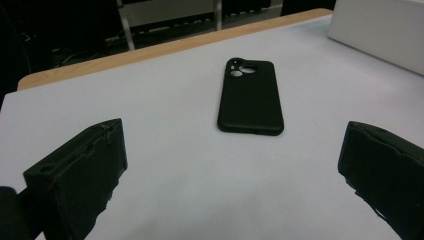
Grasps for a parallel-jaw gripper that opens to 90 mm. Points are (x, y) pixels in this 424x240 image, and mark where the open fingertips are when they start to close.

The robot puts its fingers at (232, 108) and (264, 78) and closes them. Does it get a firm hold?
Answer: No

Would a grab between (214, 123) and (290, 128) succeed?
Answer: No

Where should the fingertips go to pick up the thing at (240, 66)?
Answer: [[218, 89], [282, 94]]

